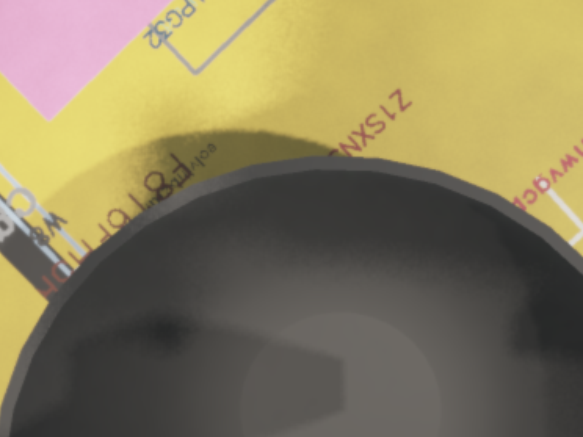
Input: How much extra depth does the bowl @ 334,398 have over the spot at 541,331?
Output: 2.9cm.
Input: Which is closer to where the photo was taken from, the spot at 577,384 or the spot at 347,5?
Output: The spot at 577,384.
Input: Work out how far the bowl @ 334,398 is from the spot at 235,157.
Output: 8.0cm.
Input: Camera distance of the spot at 235,157?
Output: 21.7cm.
Input: Who is nearer to the camera, the spot at 569,288 or the spot at 14,47?
Output: The spot at 569,288.
Input: depth of the spot at 533,163
Output: 20.9cm.
Input: Now find how far the spot at 577,384 is from the spot at 347,5.
Output: 12.7cm.
